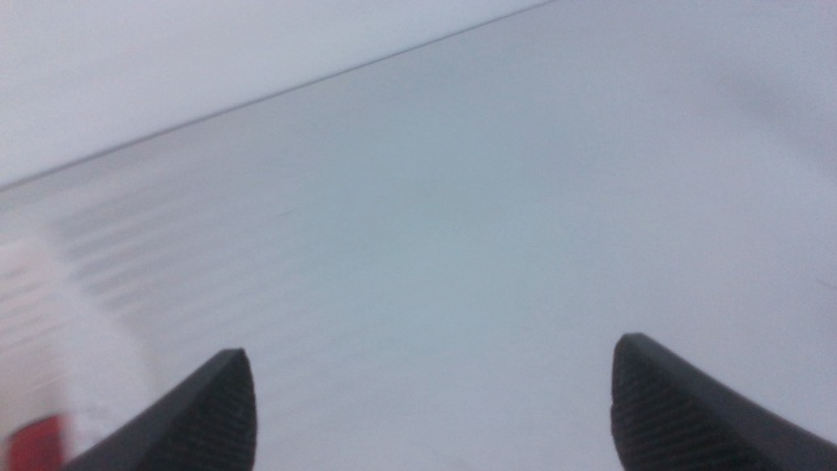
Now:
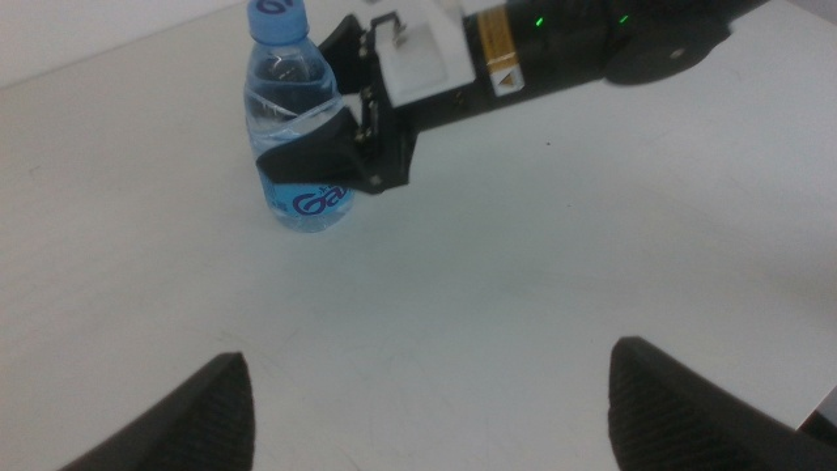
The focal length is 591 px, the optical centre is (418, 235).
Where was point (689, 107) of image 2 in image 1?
out of view
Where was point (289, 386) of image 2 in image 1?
out of view
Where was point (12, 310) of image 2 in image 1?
[294, 386]
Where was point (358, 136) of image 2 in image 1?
moved
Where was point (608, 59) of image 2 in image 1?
moved
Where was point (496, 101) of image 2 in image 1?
moved
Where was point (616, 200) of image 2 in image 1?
out of view
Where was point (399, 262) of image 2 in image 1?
hidden
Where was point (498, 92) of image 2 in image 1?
moved
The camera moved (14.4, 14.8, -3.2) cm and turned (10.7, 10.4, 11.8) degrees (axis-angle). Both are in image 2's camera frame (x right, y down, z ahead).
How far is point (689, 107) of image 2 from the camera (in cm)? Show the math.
Same point in image 1: out of view, so can't triangulate
Estimated depth ≈ 51.6 cm
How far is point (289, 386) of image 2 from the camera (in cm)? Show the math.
Same point in image 1: out of view, so can't triangulate
Estimated depth ≈ 35.7 cm
